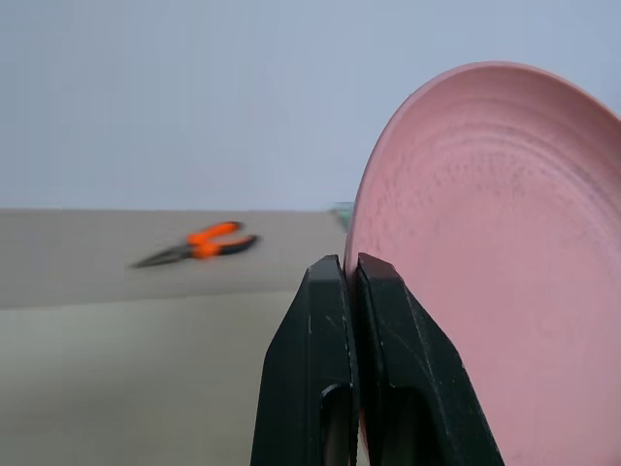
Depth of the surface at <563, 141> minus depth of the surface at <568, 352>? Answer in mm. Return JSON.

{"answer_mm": 24}

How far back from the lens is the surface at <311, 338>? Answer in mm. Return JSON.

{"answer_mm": 66}

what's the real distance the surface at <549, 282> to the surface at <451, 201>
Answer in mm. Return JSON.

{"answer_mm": 59}

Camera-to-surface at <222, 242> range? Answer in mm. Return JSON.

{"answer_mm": 498}

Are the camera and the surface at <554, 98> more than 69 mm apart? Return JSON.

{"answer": true}

